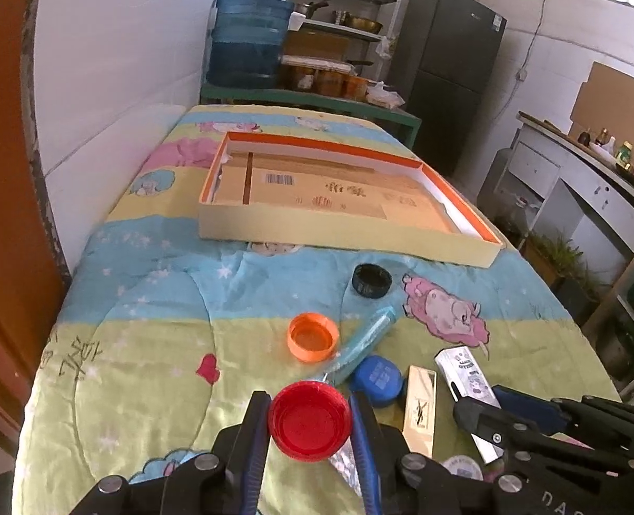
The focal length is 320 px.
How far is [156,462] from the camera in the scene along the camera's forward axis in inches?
4.46

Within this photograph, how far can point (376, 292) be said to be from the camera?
0.237 metres

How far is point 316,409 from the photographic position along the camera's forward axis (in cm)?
10.6

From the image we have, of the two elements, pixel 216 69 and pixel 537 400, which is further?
pixel 216 69

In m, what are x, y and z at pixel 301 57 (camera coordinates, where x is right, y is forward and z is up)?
(-0.052, 1.048, 0.762)

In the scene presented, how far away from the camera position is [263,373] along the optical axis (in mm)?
169

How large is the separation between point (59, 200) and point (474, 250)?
14.70 inches

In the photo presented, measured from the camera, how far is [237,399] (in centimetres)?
15.1

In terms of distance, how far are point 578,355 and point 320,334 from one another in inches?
11.05

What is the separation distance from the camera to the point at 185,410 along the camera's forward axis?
13.9 cm

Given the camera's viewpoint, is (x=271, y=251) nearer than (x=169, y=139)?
Yes

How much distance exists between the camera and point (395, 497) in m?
0.059

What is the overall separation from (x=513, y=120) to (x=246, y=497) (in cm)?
253.7

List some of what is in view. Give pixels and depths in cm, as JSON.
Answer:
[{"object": "orange cap", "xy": [312, 336], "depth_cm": 19.3}, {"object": "shallow orange-rimmed tray", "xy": [342, 235], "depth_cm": 27.5}, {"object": "red cap", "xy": [309, 421], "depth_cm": 10.3}, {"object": "quilt-covered bench", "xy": [146, 349], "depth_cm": 16.2}]

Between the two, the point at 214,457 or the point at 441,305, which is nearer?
the point at 214,457

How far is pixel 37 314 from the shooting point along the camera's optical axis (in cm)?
15.6

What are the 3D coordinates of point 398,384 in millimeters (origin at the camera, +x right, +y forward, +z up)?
(47, 167, -70)

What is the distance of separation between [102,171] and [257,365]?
249 millimetres
